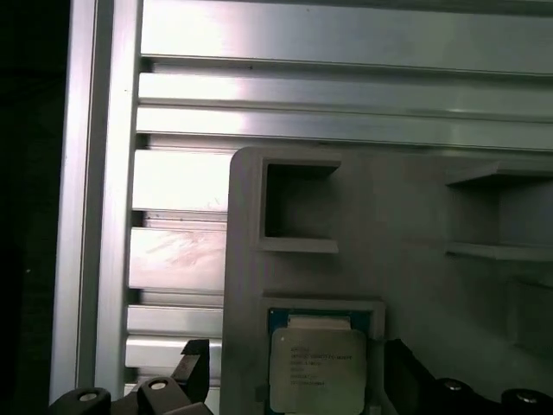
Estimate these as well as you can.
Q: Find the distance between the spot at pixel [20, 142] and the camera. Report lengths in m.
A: roughly 1.01 meters
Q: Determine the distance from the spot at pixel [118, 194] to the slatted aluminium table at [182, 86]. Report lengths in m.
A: roughly 0.06 meters
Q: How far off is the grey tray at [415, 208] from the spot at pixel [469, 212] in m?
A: roughly 0.03 meters
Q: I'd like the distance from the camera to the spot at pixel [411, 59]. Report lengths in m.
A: roughly 0.18 meters
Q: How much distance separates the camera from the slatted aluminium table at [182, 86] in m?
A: roughly 0.18 meters
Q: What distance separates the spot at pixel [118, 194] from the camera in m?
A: roughly 0.18 meters
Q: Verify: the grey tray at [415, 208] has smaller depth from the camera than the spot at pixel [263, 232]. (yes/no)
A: no
